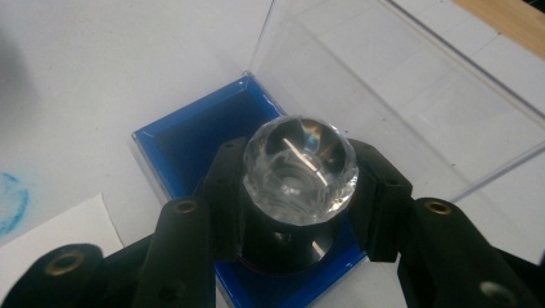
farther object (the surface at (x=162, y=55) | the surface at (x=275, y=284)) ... The surface at (x=162, y=55)
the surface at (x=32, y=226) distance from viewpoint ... 156 millimeters
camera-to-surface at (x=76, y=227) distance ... 157 millimeters
